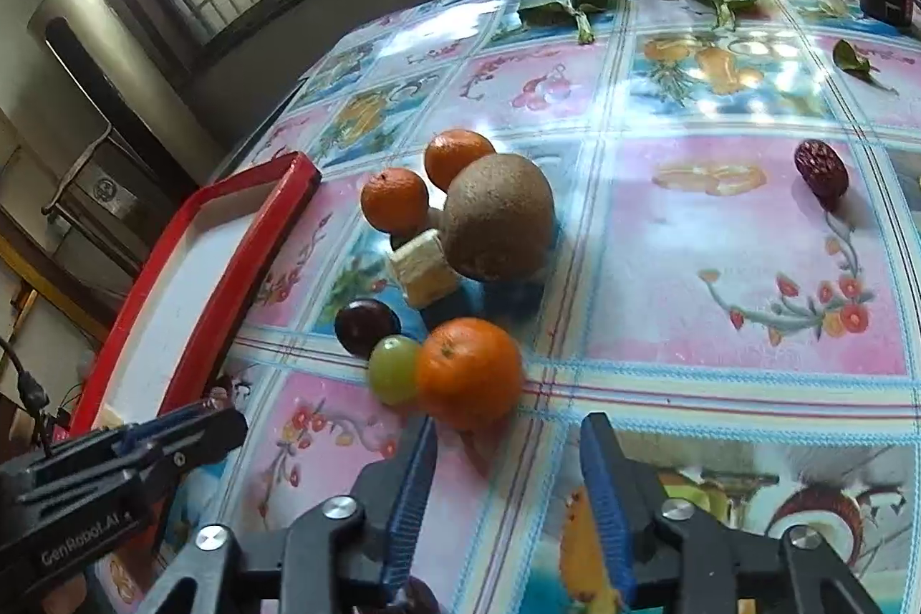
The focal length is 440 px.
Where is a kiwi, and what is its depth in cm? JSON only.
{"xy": [498, 216], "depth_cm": 15.9}
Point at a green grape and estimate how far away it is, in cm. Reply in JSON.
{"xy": [395, 367], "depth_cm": 16.0}
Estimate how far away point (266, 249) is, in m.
0.260
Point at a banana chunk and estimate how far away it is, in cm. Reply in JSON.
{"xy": [422, 266], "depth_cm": 17.7}
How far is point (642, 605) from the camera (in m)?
0.062
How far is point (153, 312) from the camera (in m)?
0.317
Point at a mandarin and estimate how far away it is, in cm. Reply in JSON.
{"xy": [468, 373], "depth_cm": 13.3}
